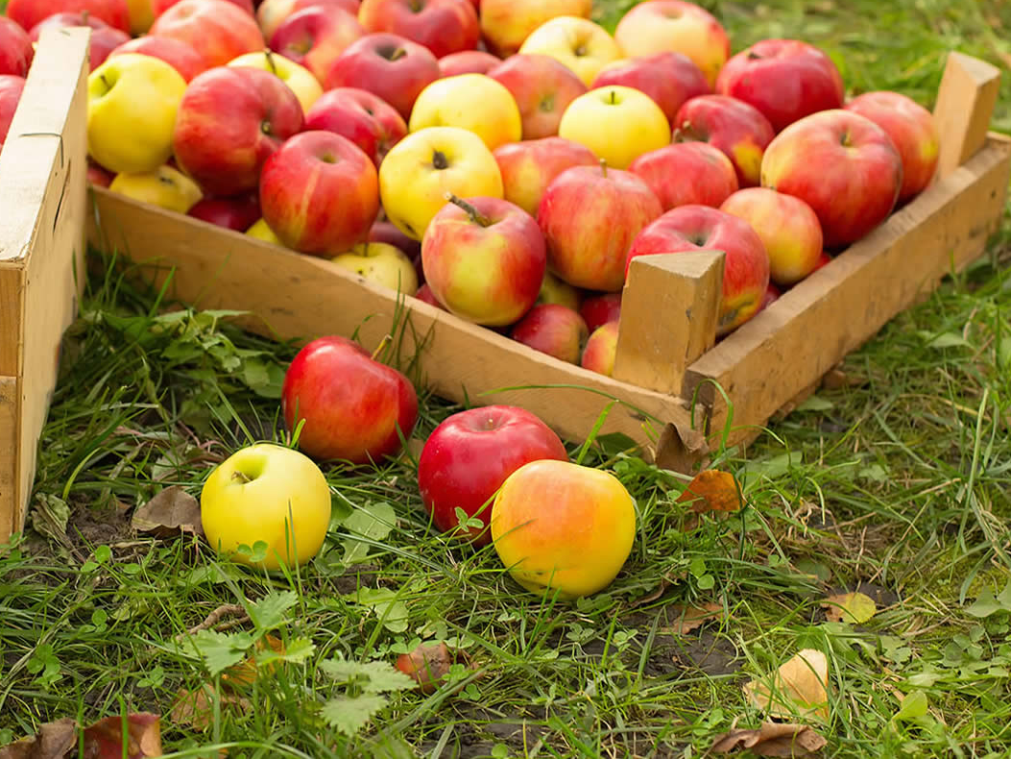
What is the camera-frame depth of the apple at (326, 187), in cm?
324.4
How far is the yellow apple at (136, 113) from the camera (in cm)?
343.6
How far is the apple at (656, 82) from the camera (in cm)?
372.3
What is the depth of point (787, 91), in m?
3.70
